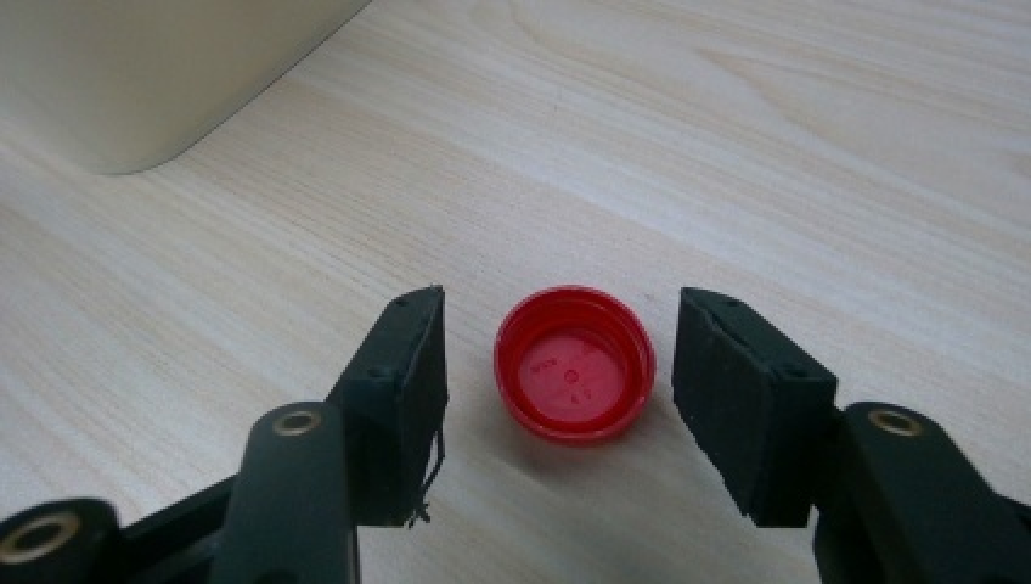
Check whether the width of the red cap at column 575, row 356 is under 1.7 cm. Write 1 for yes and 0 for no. 0
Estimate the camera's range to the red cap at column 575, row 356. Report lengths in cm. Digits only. 11.7
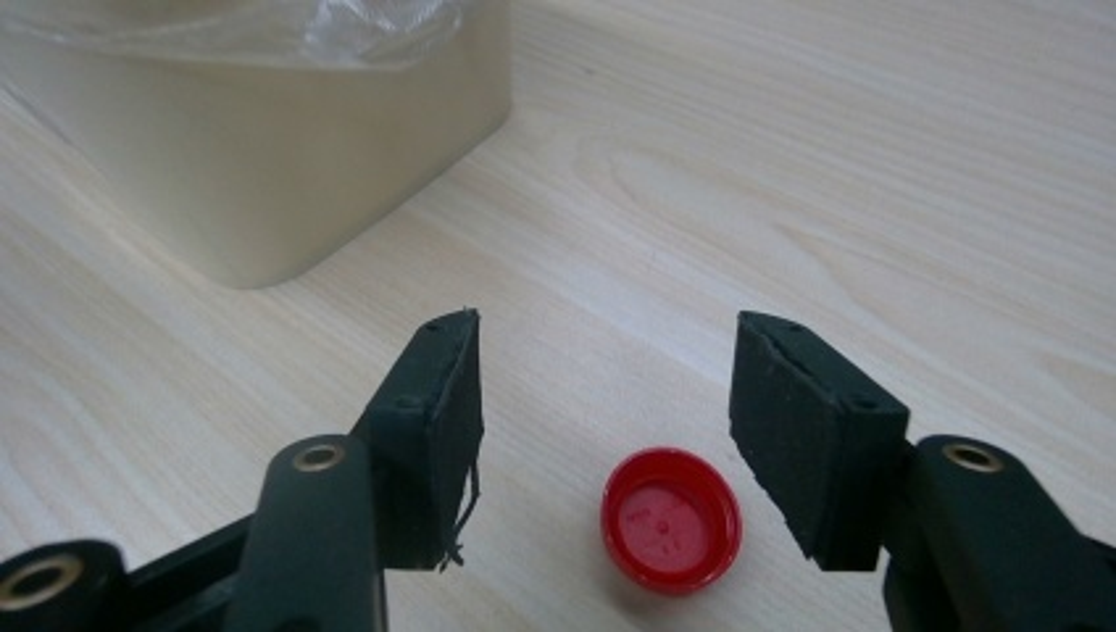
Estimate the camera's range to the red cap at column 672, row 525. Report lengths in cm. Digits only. 14.2
